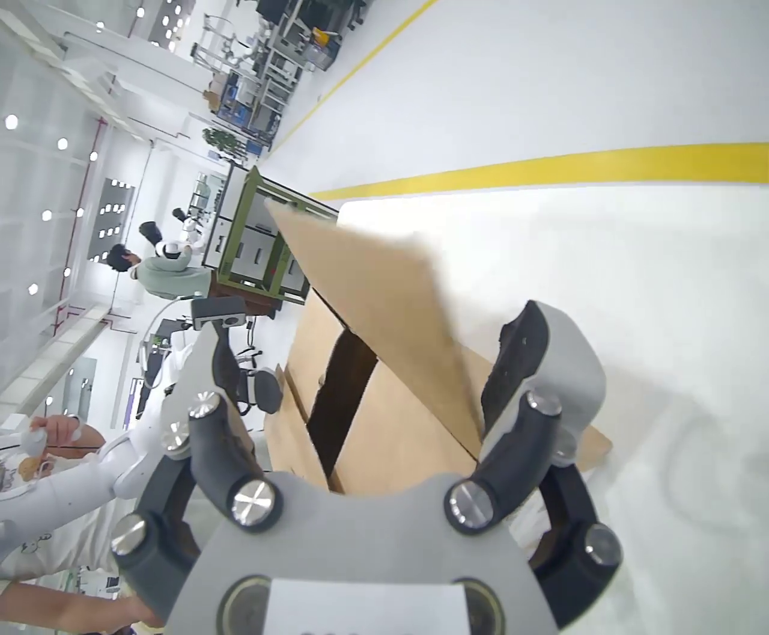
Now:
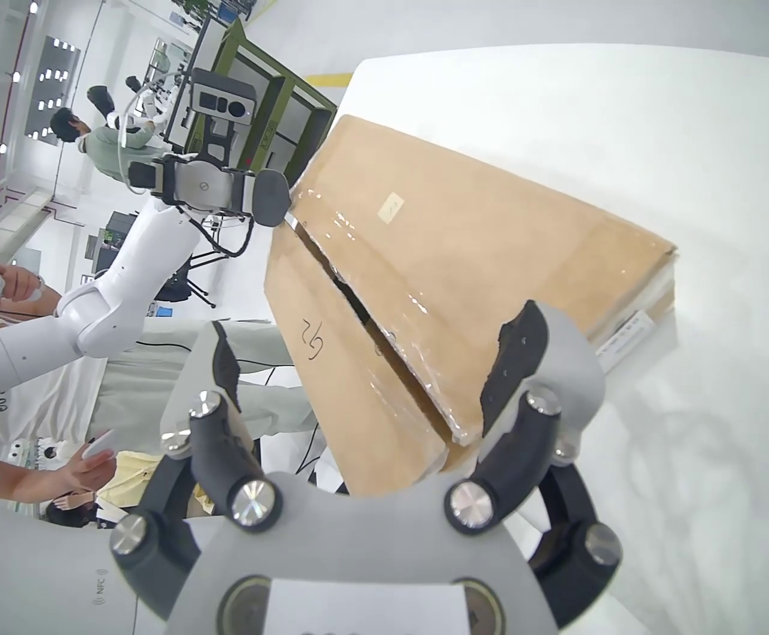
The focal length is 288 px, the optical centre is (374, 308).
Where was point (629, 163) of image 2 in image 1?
[550, 301]
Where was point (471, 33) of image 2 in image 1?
[448, 141]
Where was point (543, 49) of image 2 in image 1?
[471, 196]
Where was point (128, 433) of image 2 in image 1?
hidden
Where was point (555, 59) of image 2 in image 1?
[481, 205]
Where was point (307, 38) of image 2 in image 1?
[318, 160]
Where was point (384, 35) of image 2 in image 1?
[378, 151]
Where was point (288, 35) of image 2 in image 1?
[302, 159]
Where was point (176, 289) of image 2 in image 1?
hidden
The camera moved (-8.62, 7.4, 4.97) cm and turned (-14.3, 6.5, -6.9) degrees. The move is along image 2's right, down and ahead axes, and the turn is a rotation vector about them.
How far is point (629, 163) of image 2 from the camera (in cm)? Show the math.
Same point in image 1: (550, 301)
Lens distortion: too large to triangulate
Depth ≈ 23.9 cm
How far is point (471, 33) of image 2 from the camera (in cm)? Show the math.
Same point in image 1: (448, 141)
Lens distortion: too large to triangulate
Depth ≈ 121.0 cm
